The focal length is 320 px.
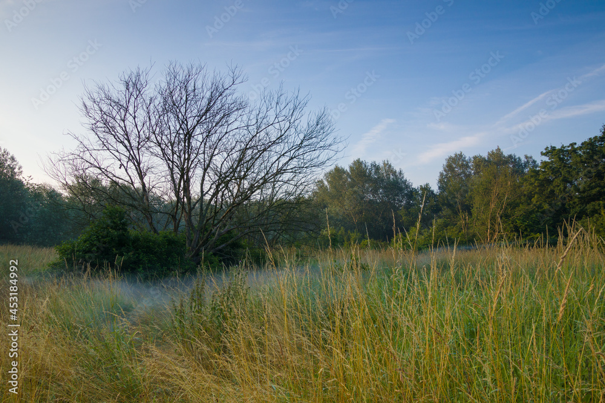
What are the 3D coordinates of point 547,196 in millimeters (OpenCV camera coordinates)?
(14341, -319, 18875)

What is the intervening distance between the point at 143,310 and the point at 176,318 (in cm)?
134

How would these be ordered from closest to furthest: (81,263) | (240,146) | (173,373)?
1. (173,373)
2. (81,263)
3. (240,146)

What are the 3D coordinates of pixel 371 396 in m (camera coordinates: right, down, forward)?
(0.45, 1.28, 2.11)

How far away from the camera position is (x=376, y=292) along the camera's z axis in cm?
401

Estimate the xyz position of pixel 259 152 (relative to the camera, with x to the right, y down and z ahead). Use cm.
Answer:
(-140, -159, 1044)

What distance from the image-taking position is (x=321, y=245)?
46.4ft

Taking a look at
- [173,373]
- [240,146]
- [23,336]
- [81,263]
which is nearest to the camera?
[173,373]

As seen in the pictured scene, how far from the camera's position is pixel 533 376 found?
5.07ft

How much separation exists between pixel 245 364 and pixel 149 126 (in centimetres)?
960

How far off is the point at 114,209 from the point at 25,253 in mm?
5949

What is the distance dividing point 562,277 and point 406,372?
2.72 m

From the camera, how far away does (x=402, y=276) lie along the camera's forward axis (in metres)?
2.66

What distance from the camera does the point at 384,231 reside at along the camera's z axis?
29.1 m

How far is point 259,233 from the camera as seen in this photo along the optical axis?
11789 mm

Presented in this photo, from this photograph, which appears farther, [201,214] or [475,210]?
[475,210]

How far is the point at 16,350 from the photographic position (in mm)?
3193

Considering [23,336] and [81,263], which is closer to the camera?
[23,336]

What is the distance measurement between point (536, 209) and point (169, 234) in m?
18.9

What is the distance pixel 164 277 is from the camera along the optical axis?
8516 mm

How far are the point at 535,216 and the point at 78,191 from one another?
2091 cm

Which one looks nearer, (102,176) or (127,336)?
(127,336)

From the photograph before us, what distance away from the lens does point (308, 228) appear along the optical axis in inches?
472
